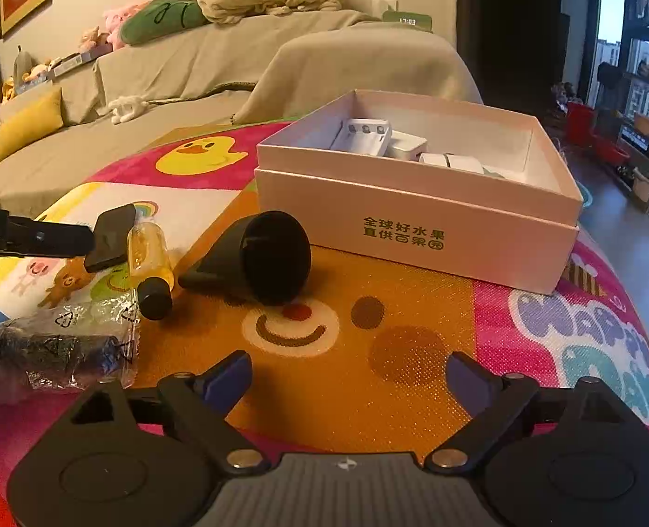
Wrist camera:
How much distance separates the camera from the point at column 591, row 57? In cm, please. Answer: Approximately 208.9 centimeters.
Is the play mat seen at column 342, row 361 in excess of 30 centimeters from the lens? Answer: No.
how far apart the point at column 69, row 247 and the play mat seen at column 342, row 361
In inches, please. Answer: Approximately 6.3 inches.
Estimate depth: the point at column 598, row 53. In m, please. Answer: Approximately 1.988 meters.
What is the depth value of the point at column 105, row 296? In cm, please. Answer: Approximately 20.3 centimeters.
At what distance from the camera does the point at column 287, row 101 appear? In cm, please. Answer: Approximately 46.9 centimeters.
